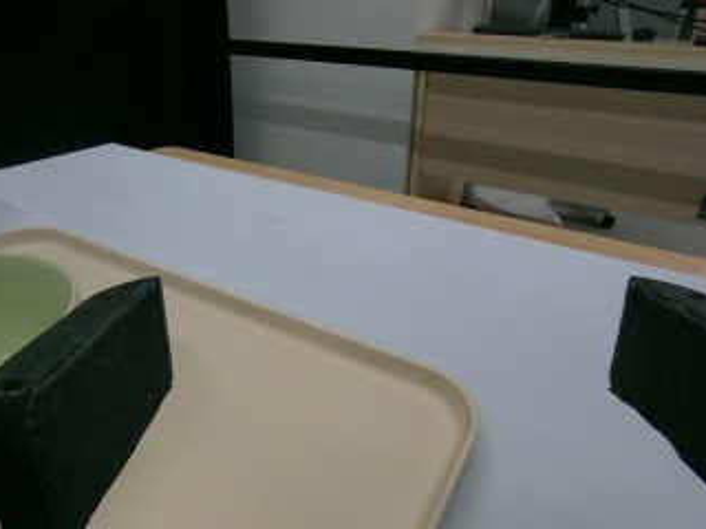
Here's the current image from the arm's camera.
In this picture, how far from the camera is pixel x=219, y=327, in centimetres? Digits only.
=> 28.7
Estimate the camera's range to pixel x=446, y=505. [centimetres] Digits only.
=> 18.9
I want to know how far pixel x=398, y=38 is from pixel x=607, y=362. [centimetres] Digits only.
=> 120.0
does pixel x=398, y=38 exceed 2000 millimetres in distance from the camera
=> No.
